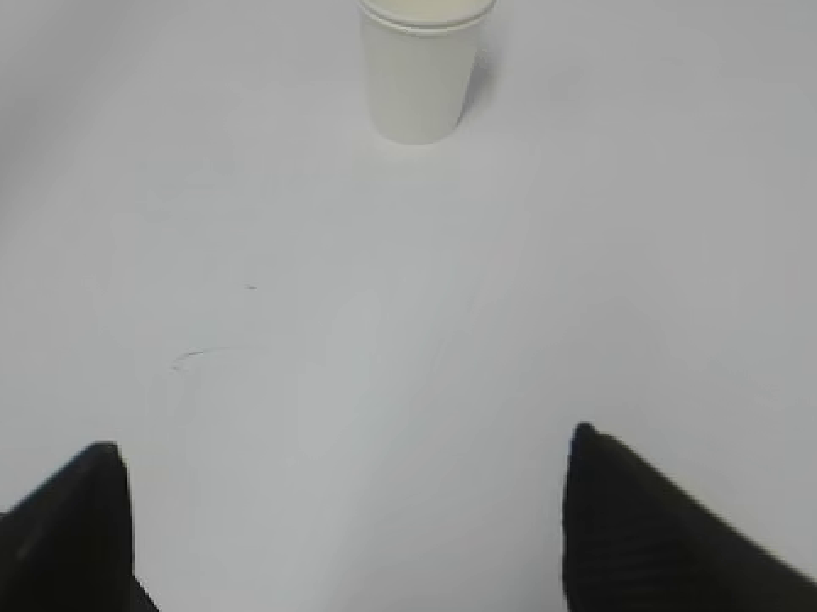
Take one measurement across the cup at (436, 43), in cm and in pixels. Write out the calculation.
Real size ≈ 6.2 cm
Edges: (362, 43), (479, 43)
Size in the image = 479 - 362 = 117 px
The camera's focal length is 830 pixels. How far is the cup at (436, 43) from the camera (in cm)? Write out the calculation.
Depth = focal length · real size / size in the image = 830 · 6.2 / 117 = 44.0 cm
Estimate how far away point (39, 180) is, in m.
0.460
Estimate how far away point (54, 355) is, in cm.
39.6
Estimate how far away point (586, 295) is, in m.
0.418
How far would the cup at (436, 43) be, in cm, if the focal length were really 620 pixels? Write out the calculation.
Depth = focal length · real size / size in the image = 620 · 6.2 / 117 = 32.9 cm
